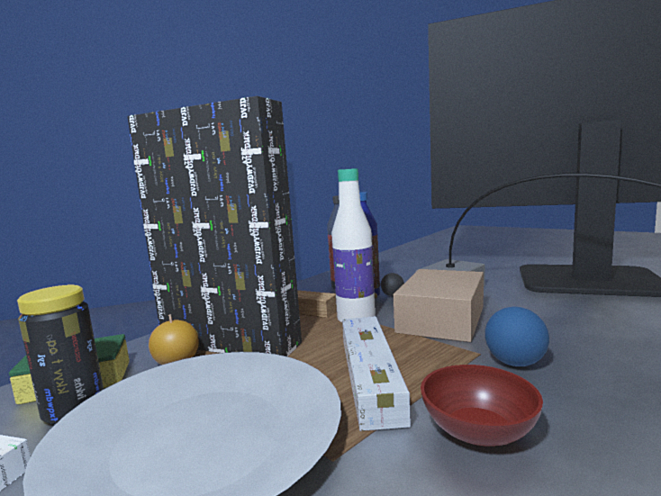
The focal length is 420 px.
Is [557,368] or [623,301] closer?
[557,368]

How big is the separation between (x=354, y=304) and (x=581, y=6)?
24.15 inches

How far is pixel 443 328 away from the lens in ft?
1.825

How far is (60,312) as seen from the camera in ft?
1.312

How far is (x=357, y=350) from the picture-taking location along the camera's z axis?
18.09 inches

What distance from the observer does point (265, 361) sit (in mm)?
480

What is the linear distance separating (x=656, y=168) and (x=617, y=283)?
199 mm

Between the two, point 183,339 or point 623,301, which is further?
point 623,301

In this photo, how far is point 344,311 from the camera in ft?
2.084

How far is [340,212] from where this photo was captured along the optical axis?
2.026 feet

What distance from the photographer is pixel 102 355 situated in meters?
0.481

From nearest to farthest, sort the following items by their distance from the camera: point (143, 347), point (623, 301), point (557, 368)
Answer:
point (557, 368), point (143, 347), point (623, 301)

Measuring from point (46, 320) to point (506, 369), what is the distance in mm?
481

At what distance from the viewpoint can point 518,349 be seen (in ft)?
1.473

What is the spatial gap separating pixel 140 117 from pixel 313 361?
1.254ft

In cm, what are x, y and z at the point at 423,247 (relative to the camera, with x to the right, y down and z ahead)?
(26.0, -0.2, 116.8)

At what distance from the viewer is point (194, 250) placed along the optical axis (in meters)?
0.540

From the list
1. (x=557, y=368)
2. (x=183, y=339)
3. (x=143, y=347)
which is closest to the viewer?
(x=557, y=368)

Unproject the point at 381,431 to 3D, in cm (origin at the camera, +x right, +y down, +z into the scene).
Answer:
(4.6, 16.6, 37.6)

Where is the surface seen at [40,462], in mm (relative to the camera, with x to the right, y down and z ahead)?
(-231, 170, 326)

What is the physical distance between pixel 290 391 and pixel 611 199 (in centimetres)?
62.6

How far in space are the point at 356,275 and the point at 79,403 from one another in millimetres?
374
